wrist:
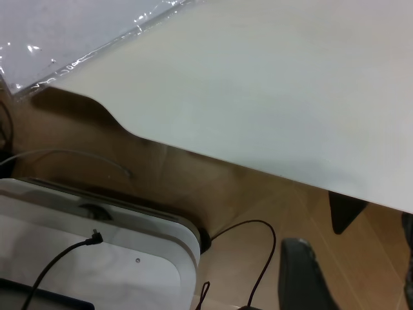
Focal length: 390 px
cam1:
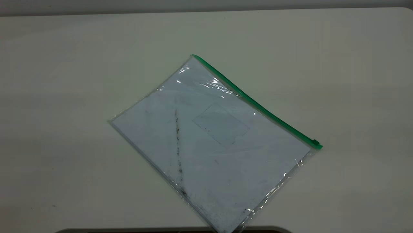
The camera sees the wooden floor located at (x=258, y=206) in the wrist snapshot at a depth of 124.9 centimetres.
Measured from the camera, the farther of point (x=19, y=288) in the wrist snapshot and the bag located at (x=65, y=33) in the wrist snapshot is point (x=19, y=288) in the wrist snapshot.
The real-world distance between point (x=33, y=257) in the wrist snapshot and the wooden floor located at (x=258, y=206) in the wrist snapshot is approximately 72.5 centimetres.
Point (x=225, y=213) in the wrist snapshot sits 125.7 centimetres from the camera.
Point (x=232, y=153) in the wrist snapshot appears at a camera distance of 41.1 centimetres.
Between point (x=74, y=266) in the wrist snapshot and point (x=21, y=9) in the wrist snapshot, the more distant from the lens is point (x=74, y=266) in the wrist snapshot.
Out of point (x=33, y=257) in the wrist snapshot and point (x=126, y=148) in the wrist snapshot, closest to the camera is point (x=33, y=257) in the wrist snapshot.
